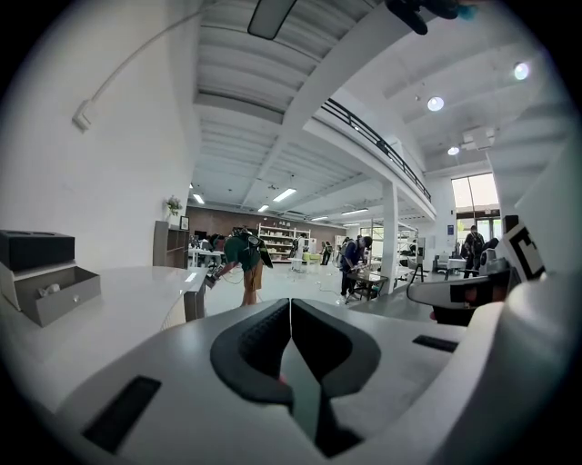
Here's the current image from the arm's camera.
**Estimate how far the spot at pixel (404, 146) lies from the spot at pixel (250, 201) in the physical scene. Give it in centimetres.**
516 cm

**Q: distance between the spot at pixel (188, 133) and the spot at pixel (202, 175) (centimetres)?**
218 cm

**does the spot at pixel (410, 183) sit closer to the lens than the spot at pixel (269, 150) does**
nope

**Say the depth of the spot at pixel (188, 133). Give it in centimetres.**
120 cm

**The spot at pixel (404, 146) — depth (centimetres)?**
296 cm

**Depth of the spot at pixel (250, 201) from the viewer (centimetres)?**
448 cm

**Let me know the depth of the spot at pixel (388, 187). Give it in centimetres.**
235 cm

